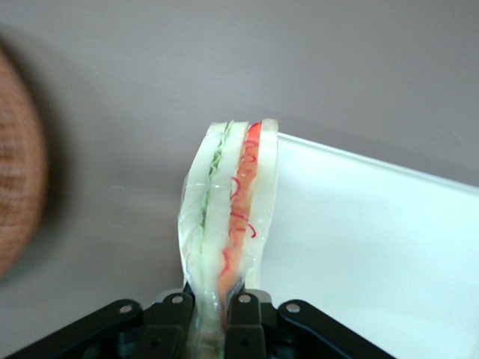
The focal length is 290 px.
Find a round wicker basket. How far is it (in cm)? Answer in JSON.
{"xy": [19, 187], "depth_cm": 24.4}
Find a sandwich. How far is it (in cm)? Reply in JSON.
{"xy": [228, 209], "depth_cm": 15.0}
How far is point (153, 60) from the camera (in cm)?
28.5
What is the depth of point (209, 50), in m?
0.285
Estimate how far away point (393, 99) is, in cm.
30.0
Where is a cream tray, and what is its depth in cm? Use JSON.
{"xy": [374, 247], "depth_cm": 32.5}
